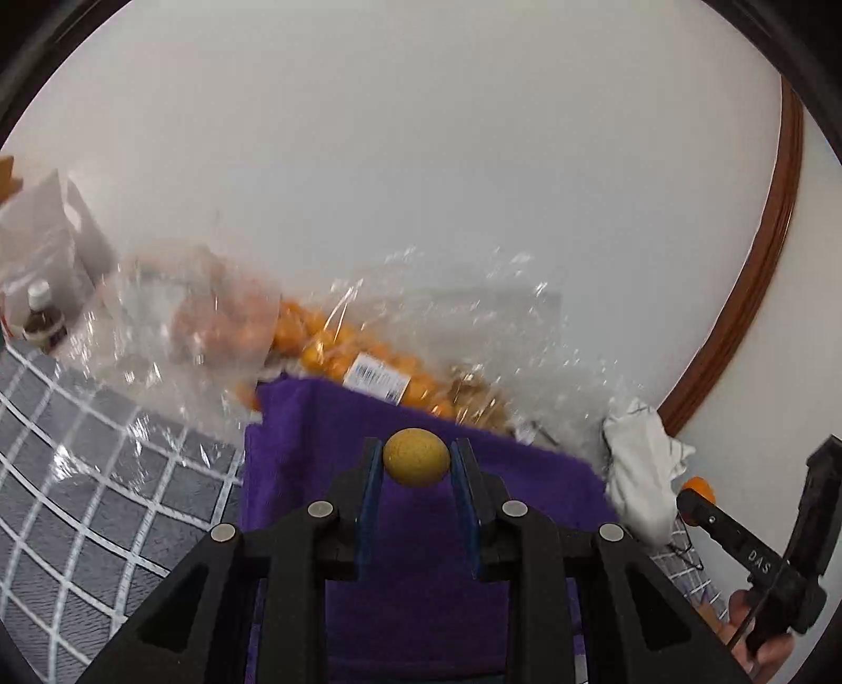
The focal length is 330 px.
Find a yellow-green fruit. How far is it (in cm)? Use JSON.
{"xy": [416, 459], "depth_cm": 11.0}
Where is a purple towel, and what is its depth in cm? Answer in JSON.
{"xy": [416, 618], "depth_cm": 15.7}
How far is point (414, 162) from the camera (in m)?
0.307
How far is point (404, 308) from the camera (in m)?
0.344
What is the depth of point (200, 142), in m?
0.248
